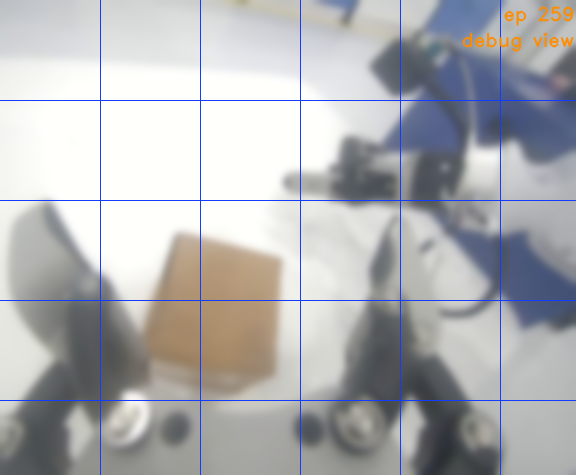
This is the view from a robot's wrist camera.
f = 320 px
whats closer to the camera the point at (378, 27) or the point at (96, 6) The point at (96, 6)
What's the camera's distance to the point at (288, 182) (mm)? Around 309 millimeters
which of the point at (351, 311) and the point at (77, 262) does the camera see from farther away The point at (351, 311)
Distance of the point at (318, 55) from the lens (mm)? Around 2734 millimeters
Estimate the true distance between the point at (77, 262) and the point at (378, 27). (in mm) Around 4626 millimeters
